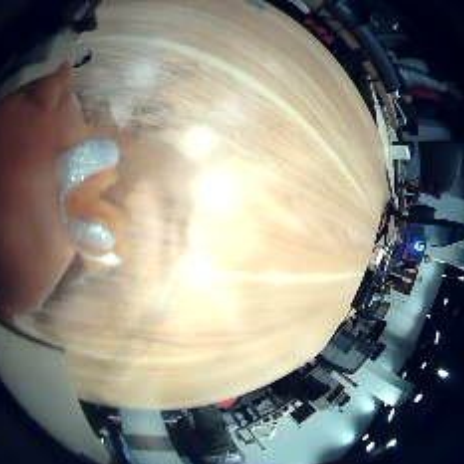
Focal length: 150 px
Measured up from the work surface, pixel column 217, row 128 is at 0.0 in.
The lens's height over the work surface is 3.8 in.
